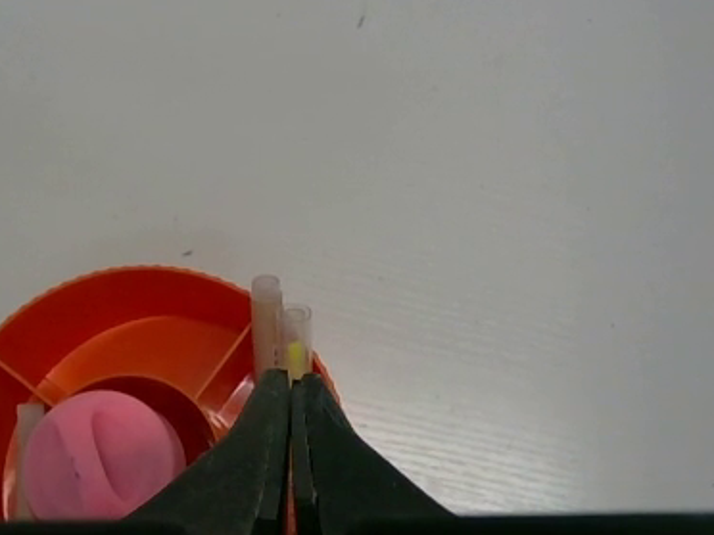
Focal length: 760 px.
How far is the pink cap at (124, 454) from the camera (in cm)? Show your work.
Real size ≈ 4.4 cm
Opposite edges: (23, 454), (183, 454)
Size in the image = 183 - 23 = 160 px
Depth = focal length · real size / size in the image = 760 · 4.4 / 160 = 20.9 cm
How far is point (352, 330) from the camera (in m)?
0.37
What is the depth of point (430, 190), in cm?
39.5
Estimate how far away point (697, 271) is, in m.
0.39
